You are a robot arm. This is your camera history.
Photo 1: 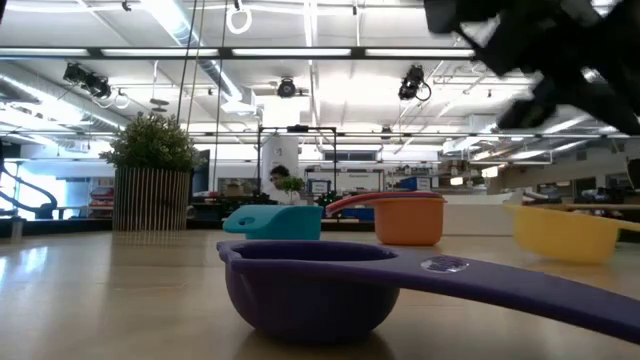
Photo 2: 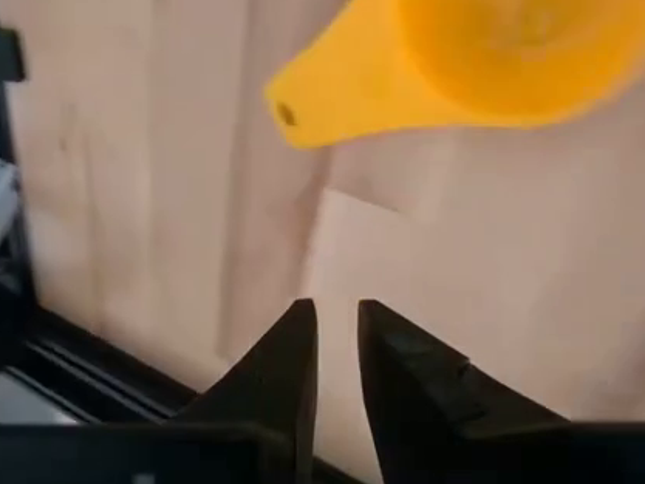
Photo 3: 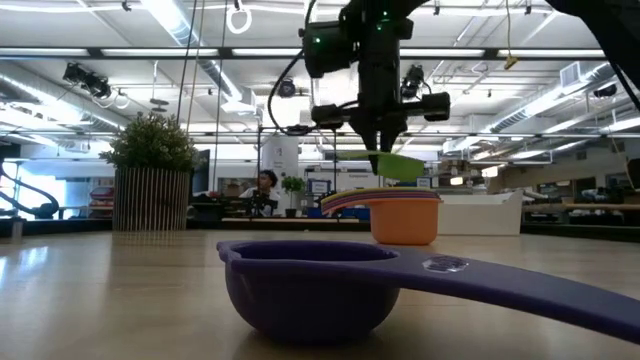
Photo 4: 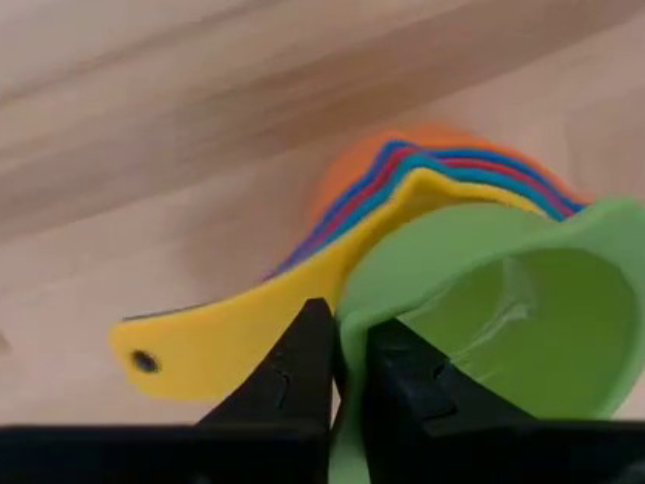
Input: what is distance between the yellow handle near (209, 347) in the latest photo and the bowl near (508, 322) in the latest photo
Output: About 8.0 cm.
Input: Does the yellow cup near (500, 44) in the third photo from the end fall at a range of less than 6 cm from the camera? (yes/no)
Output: no
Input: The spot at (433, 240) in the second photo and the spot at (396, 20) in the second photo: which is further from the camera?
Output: The spot at (433, 240) in the second photo.
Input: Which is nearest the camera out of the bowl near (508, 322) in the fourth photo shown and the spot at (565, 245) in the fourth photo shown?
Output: The spot at (565, 245) in the fourth photo shown is closer.
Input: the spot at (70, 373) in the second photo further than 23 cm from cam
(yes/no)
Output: yes
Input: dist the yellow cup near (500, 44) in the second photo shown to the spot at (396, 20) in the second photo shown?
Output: Close to 3.2 cm.
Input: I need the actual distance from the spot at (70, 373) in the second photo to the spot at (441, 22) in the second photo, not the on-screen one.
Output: My estimate is 32.0 cm.
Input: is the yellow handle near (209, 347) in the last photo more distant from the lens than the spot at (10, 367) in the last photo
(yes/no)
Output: no
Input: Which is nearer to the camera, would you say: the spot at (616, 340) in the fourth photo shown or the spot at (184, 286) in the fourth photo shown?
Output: Looks like the spot at (616, 340) in the fourth photo shown.
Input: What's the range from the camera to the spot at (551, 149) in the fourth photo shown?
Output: Estimated at 18.6 cm.
